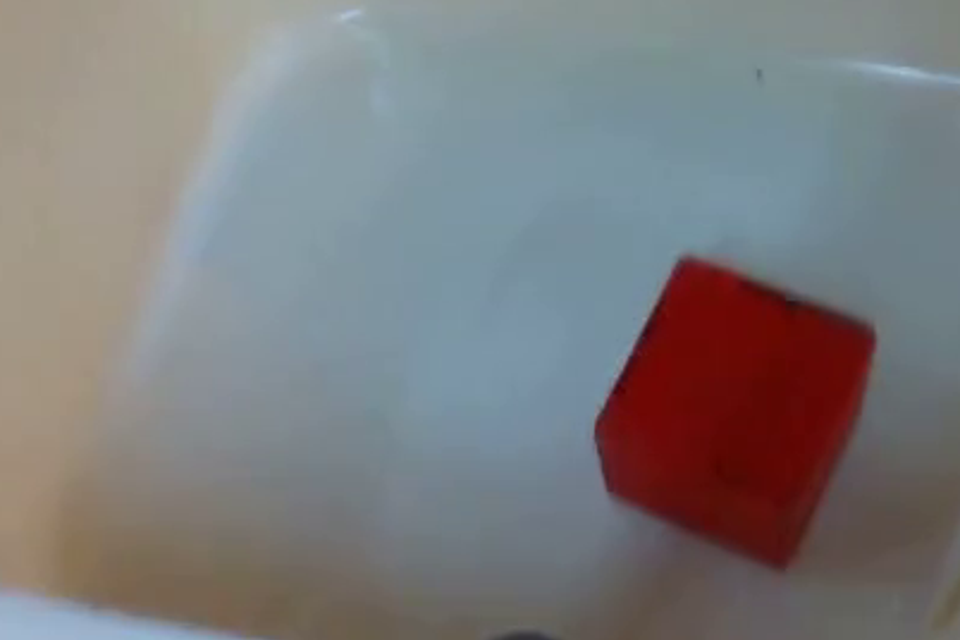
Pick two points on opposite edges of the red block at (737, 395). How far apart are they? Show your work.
Real size ≈ 6.4 cm
Edge pixels: (680, 527), (783, 290)
Apparent size = √((783 − 680)² + (527 − 290)²) = 258 px
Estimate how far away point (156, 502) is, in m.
0.38
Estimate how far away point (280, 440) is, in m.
0.38
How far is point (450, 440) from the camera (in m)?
0.38
